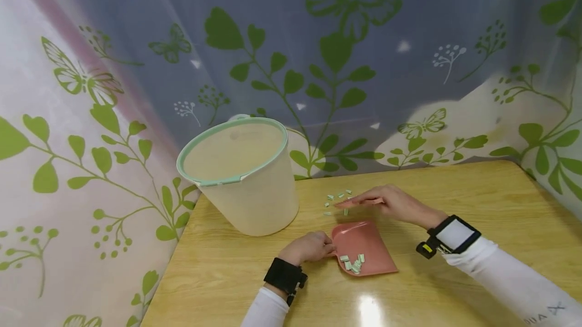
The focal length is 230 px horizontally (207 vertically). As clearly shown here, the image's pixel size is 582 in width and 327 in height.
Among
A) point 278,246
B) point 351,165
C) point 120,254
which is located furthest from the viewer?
point 351,165

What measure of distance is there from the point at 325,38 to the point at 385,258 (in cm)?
53.8

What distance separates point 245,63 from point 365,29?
0.258m

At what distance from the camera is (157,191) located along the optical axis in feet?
2.083

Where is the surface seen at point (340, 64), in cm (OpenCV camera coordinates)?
(10.4, -23.2, 48.7)

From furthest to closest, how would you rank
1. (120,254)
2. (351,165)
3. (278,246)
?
(351,165), (278,246), (120,254)

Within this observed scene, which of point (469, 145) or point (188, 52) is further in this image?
point (469, 145)

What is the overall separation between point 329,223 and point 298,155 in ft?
0.783

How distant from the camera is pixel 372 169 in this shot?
730 mm

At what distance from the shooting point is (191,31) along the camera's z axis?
47.8 cm

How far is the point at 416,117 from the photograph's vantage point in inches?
22.51

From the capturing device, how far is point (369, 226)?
0.590m

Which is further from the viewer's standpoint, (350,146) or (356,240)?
(350,146)

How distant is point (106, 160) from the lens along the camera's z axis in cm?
49.1

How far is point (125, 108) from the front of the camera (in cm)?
57.6

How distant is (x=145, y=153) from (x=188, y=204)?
23.0 cm

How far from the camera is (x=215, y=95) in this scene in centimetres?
58.4

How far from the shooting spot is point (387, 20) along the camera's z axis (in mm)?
419

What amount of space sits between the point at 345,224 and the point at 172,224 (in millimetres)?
481

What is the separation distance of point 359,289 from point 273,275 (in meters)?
0.192

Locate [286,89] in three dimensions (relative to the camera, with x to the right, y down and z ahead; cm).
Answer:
(-1.0, -19.6, 54.7)

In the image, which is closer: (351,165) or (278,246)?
(278,246)

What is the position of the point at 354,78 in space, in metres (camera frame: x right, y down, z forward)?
(0.139, -0.207, 0.505)
